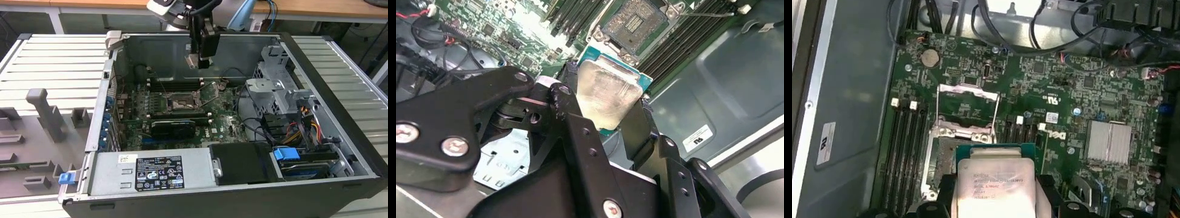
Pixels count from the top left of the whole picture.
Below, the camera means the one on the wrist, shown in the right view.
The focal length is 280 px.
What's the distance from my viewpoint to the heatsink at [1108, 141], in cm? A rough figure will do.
Around 30 centimetres.

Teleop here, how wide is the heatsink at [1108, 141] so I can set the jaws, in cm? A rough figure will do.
Probably around 5 centimetres.

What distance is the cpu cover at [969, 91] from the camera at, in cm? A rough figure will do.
About 32 centimetres.

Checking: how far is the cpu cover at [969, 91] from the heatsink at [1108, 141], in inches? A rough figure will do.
Just about 6 inches.

